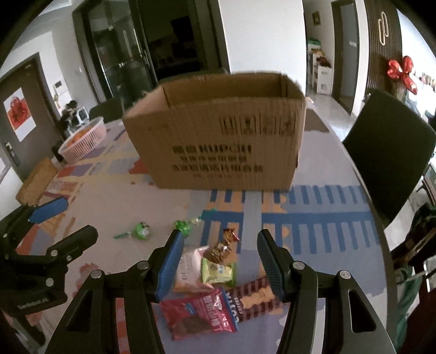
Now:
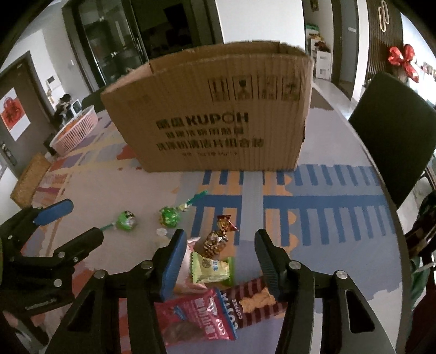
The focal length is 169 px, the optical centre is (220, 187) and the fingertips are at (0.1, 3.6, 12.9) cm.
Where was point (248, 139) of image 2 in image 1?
[250, 165]
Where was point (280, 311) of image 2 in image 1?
[274, 307]
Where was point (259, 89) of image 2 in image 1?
[261, 126]
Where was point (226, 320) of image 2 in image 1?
[229, 314]
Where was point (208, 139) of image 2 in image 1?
[217, 164]
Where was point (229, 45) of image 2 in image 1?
[236, 76]
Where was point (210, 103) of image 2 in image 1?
[220, 136]
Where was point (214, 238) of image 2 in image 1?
[220, 247]
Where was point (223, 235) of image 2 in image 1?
[227, 245]
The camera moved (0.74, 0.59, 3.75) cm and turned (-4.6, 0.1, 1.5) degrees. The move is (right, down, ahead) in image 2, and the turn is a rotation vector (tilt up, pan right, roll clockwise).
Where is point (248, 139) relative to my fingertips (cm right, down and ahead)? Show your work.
Match in image 1: (250, 165)
Lens distortion: too large to triangulate
Estimated depth ≈ 17.8 cm
Right of the camera ≈ 3.1 cm
Down from the camera ≈ -5.3 cm
From the fingertips = (right, down, depth) − fingertips = (3.1, -5.3, 17.8) − (0.1, 3.6, 12.9) = (3.0, -8.9, 4.9) cm
Would the fingertips close on that exact spot? no
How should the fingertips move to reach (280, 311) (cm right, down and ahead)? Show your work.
Match in image 1: (274, 307)
Lens distortion: noticeable, but triangulation still works here
Without the rotation = (274, 307) rotated by (4.6, -0.1, -1.5) degrees = (274, 286)
Shift in y = 286 − 311 = -25 px
Pixels from centre = 286 − 187 = 99 px
Depth = (focal length × move down − pixels from centre × move ahead) ÷ shift = (169 × 0.59 − 99 × 3.75) ÷ (-25) = (99.71 − 371.25) ÷ (-25) = -271.54 ÷ (-25) = 10.9 cm
Right of the camera ≈ 5.1 cm
Down from the camera ≈ 10.7 cm
From the fingertips = (right, down, depth) − fingertips = (5.1, 10.7, 10.9) − (0.1, 3.6, 12.9) = (5.0, 7.1, -2.0) cm
Would the fingertips close on that exact spot? no
